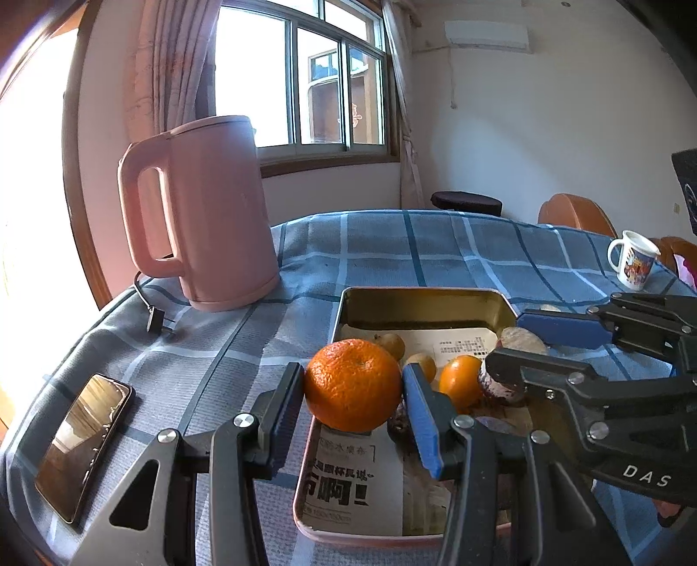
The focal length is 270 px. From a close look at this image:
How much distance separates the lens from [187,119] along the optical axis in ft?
2.030

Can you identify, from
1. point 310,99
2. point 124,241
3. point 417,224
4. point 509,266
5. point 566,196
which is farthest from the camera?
point 310,99

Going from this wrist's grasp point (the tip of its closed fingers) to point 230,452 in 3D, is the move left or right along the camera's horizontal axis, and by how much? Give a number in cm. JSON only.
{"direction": "left", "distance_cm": 3.3}

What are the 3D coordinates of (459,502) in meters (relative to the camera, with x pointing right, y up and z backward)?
(0.026, -0.048, -0.047)

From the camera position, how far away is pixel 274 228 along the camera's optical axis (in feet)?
1.460

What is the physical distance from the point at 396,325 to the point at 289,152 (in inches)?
53.17

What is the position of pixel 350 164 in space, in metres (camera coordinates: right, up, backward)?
(-0.005, 0.918, -1.647)

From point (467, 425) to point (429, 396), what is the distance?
0.065 ft

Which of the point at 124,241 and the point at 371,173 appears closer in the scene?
the point at 124,241

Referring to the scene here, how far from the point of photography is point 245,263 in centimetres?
30.0

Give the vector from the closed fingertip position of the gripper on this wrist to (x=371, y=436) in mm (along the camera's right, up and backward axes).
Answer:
(14, -53, -27)

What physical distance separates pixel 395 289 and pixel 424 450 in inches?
6.79

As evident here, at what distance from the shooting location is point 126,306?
0.859ft

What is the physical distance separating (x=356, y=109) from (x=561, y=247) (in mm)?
1975

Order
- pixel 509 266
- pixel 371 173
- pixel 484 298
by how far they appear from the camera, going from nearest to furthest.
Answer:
1. pixel 484 298
2. pixel 509 266
3. pixel 371 173

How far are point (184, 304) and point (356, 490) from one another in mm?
316

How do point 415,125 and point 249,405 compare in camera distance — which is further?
point 415,125

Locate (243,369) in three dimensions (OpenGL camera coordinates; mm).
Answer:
(-91, -59, -210)

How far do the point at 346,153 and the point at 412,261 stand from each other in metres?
1.613

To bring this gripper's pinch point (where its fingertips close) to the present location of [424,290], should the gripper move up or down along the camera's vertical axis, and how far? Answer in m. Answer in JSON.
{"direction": "up", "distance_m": 0.043}

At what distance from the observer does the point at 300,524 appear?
76 millimetres

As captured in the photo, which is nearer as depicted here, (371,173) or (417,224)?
(417,224)

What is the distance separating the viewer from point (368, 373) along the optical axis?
110 millimetres

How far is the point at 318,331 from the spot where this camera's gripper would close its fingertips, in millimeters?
135

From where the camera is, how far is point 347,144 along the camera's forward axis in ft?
5.491

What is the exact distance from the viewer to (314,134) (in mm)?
1449

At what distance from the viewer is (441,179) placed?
2375 millimetres
